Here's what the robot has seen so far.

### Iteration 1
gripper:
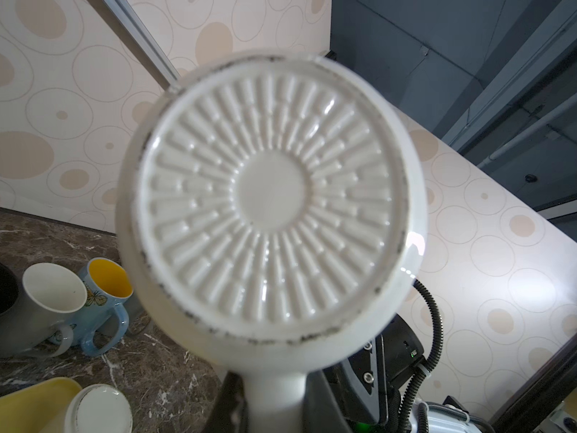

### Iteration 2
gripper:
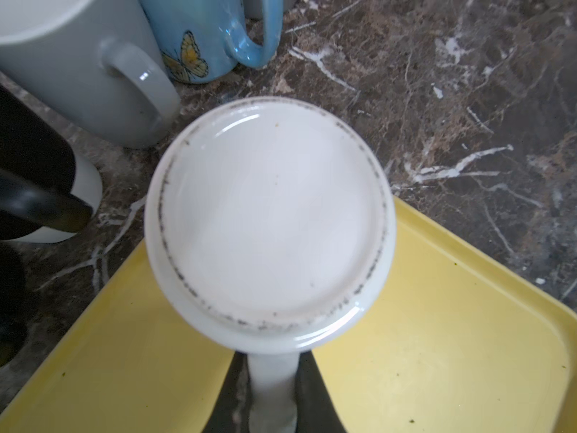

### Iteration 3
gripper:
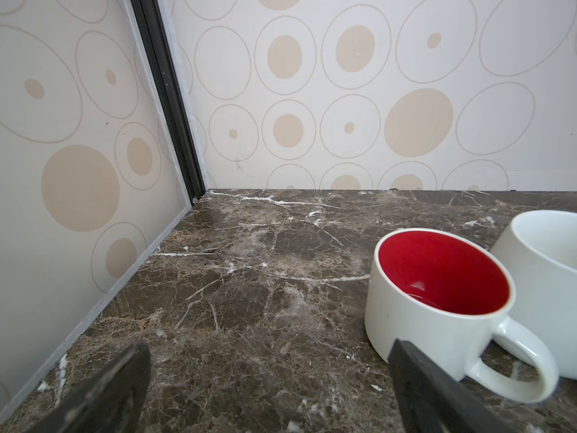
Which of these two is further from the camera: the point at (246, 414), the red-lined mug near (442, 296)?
red-lined mug near (442, 296)
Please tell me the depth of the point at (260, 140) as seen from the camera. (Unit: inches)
19.0
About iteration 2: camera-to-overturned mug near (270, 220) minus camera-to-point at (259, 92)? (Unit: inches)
-5.3
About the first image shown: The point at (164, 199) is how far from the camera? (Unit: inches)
2.5
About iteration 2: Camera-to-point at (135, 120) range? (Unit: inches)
6.0
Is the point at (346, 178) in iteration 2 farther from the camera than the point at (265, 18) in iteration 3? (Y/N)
N
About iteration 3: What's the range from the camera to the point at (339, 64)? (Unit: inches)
16.0
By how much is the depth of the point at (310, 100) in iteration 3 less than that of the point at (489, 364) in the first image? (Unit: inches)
8.5
